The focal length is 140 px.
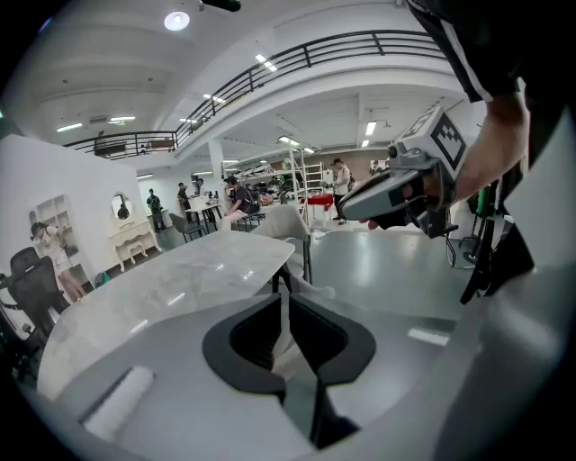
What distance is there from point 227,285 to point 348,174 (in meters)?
3.098

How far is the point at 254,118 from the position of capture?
7.757ft

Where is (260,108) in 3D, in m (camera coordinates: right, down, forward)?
(-0.471, -2.353, 2.145)

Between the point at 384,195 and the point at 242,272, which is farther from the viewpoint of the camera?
the point at 242,272

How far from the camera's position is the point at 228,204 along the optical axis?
109.11 inches

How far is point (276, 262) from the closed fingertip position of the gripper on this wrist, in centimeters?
41.4

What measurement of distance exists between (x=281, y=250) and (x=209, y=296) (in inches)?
13.29

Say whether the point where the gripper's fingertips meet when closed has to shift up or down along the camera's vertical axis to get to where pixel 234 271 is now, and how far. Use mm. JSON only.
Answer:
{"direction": "down", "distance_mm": 111}

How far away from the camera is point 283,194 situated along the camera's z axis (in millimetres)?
2777

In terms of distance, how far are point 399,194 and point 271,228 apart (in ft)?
3.602

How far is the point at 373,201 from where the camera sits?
14.1cm

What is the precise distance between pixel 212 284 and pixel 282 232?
0.821 metres

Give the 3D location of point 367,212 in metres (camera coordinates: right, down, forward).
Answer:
(0.101, -0.019, 0.149)

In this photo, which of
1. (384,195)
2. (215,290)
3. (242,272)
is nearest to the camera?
(384,195)

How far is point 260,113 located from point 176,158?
12.921 feet

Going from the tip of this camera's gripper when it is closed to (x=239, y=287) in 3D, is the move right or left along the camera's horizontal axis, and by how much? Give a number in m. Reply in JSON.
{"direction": "left", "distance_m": 0.148}

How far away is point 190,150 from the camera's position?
344.7cm

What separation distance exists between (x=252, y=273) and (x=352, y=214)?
0.402 m

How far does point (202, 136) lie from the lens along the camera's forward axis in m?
3.015

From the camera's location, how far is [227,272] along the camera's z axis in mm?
473

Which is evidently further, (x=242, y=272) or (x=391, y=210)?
(x=242, y=272)

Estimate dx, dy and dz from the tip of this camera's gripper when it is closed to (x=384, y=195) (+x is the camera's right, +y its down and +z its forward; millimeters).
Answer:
(105, -89, 21)

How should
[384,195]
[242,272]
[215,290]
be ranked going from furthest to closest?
[242,272]
[215,290]
[384,195]

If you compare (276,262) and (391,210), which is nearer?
(391,210)

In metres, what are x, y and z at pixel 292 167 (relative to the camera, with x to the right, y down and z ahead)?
(0.145, -1.149, 2.475)

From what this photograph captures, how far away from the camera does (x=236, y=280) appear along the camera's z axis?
1.401 ft

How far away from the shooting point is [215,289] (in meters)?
0.389
